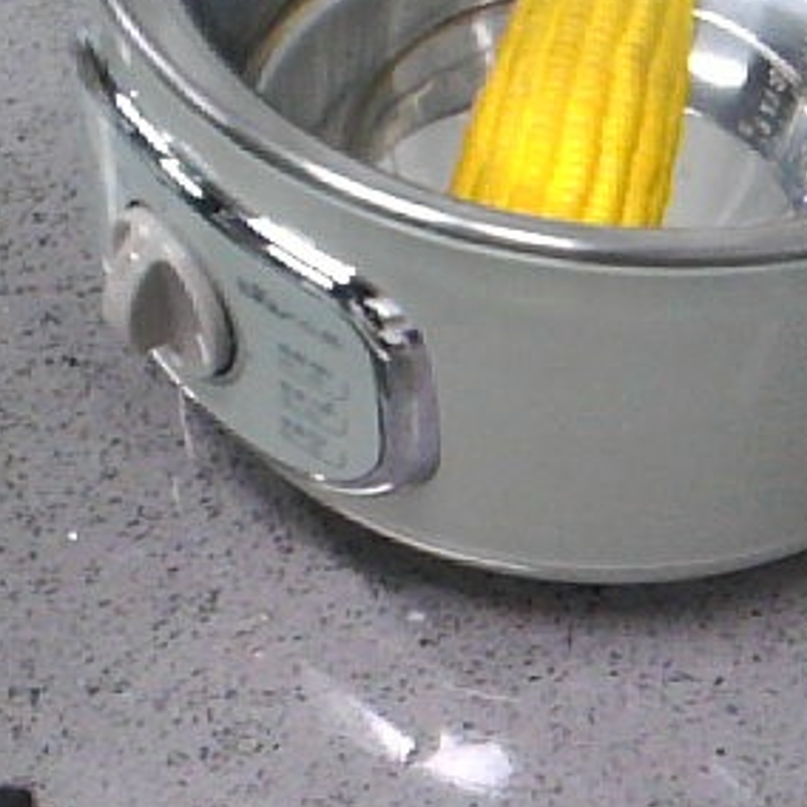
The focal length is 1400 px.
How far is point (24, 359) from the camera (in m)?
0.393
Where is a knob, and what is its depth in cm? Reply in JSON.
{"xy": [166, 305], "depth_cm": 29.8}
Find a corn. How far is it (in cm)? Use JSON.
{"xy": [575, 115], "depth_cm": 31.4}
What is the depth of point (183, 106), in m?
0.267
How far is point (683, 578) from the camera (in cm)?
32.5
